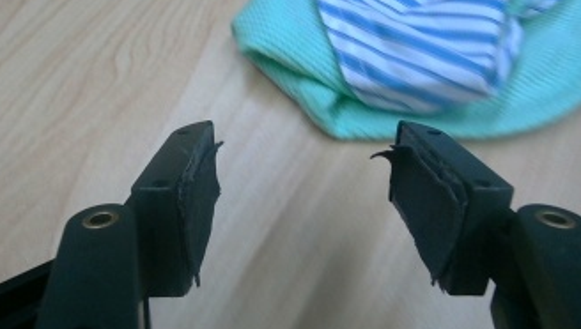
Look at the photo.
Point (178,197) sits 8 cm from the camera.
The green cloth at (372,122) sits 15 cm from the camera.
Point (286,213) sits 13 cm from the camera.
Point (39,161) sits 15 cm from the camera.
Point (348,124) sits 15 cm from the camera.
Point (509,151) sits 14 cm from the camera.
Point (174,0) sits 18 cm from the camera.
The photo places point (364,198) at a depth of 14 cm.
